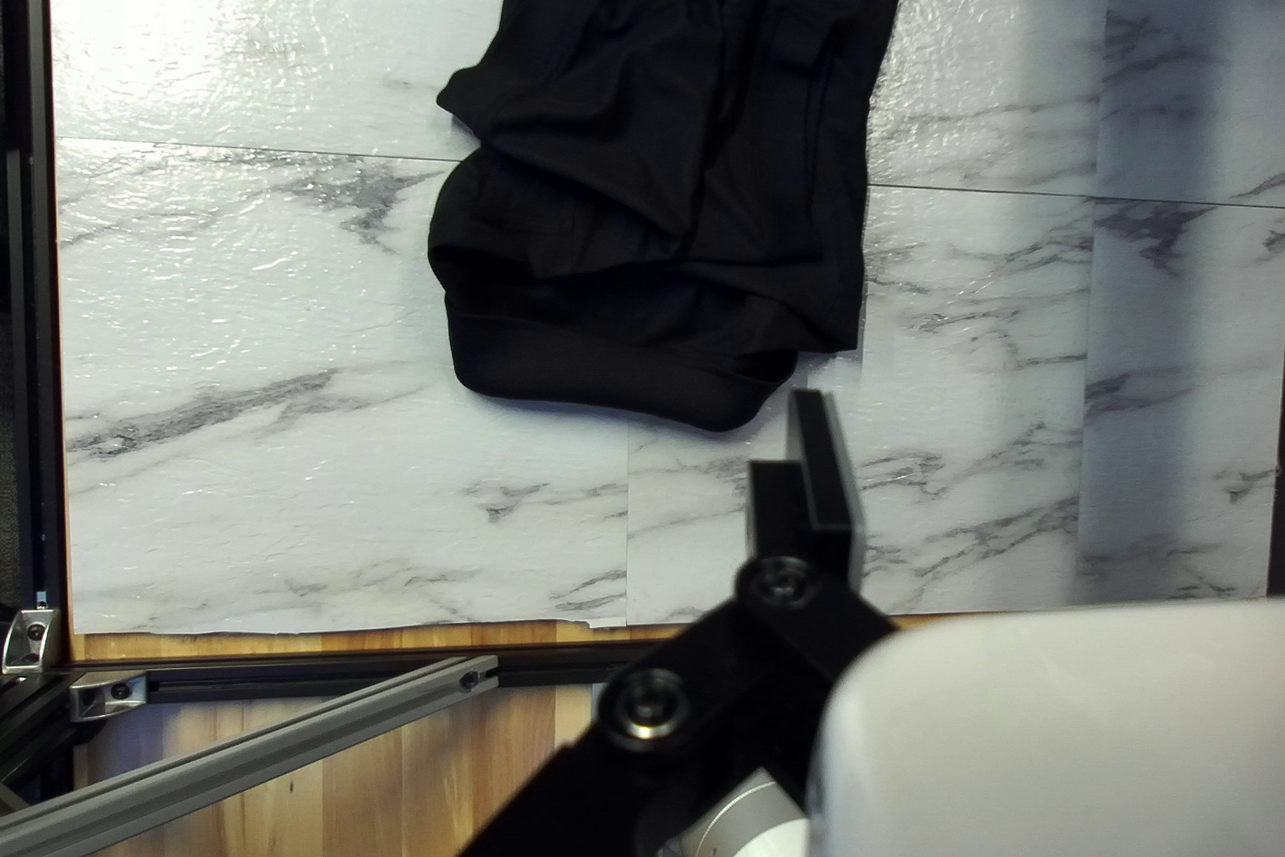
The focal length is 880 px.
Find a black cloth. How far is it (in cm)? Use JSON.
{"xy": [650, 222], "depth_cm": 49.5}
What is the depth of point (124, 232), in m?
0.471
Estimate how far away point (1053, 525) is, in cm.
59.8
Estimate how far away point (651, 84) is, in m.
0.493
